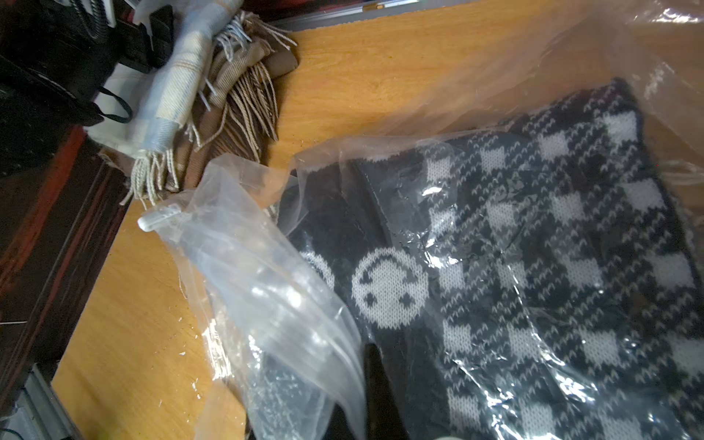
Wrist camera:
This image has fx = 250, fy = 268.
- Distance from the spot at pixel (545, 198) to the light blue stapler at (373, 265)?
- There isn't a light blue stapler in this view.
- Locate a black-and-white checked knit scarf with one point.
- (552, 267)
